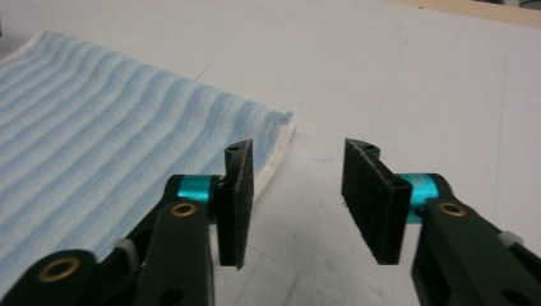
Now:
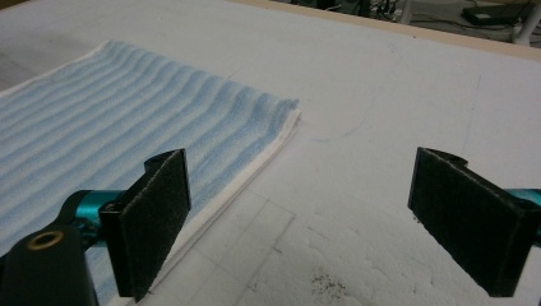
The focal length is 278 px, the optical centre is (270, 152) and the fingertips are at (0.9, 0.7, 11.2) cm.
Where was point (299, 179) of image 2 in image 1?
[300, 221]
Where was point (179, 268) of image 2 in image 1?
out of view
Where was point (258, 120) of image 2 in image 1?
[242, 139]
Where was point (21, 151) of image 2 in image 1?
out of view
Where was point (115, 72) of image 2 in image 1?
[54, 76]
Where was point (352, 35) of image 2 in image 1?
[347, 9]
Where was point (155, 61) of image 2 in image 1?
[103, 60]
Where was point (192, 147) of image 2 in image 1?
[158, 184]
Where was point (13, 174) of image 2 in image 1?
out of view
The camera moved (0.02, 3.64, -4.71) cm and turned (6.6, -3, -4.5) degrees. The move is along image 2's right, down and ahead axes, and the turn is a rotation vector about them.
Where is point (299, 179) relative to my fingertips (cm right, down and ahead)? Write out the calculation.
In image 1: (300, 221)
Lens distortion: small
Without the rotation = (300, 221) rotated by (-6.6, 3, 4.5) degrees = (309, 260)
Shift in y = 260 - 179 = 81 px
Pixels from centre = 260 - 152 = 108 px
Depth = (focal length * move down - pixels from centre * move ahead) / shift = (278 * 3.64 - 108 * (-4.71)) / 81 = (1011.92 - (-508.68)) / 81 = 1520.6 / 81 = 18.8 cm
Right of the camera = (x - centre x) * depth / focal length = (299 - 270) * 18.8 / 278 = 2.0 cm
Down from the camera = (y - centre y) * depth / focal length = (179 - 152) * 18.8 / 278 = 1.8 cm
From the fingertips = (right, down, depth) - fingertips = (2.0, 1.8, 18.8) - (0.9, 0.7, 11.2) = (1.1, 1.1, 7.6) cm
Would closing now pinch that exact spot? no
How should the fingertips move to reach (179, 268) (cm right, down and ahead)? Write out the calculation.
In image 1: out of view, so can't triangulate
Depth ~ 14.8 cm
Right of the camera = (x - centre x) * depth / focal length = (179 - 270) * 14.8 / 278 = -4.8 cm
Down from the camera = (y - centre y) * depth / focal length = (268 - 152) * 14.8 / 278 = 6.2 cm
From the fingertips = (right, down, depth) - fingertips = (-4.8, 6.2, 14.8) - (0.9, 0.7, 11.2) = (-5.7, 5.5, 3.6) cm
Would closing now pinch that exact spot? no
